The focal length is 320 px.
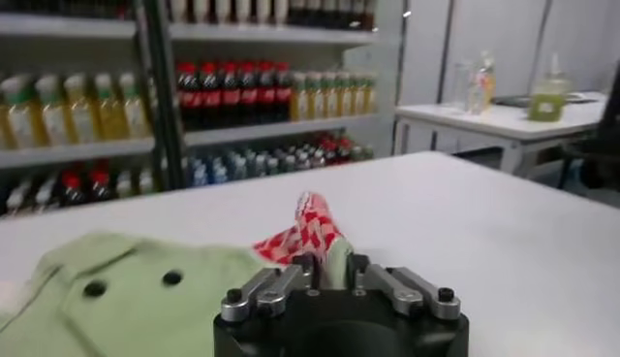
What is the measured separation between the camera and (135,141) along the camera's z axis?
103.7 centimetres

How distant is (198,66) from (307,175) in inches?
31.37

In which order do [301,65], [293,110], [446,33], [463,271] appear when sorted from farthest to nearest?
[446,33]
[301,65]
[293,110]
[463,271]

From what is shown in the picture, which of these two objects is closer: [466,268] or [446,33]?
[466,268]

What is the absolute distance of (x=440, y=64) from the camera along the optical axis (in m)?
2.508

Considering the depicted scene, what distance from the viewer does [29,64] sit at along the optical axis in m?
1.105

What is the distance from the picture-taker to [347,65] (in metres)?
1.677

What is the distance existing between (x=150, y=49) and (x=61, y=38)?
0.484m

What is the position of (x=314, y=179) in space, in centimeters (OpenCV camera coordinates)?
(0.7, -0.6, 53.4)

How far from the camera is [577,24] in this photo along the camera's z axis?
3.160 m

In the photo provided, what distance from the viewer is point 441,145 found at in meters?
2.600

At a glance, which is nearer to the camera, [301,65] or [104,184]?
[104,184]

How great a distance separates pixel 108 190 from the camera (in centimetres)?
105.5

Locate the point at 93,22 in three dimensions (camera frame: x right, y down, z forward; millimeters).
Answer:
(-632, -468, 922)

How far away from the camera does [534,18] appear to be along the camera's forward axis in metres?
2.845

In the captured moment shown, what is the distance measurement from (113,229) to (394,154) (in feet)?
4.019

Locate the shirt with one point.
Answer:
(126,290)

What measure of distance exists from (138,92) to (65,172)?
0.378 meters
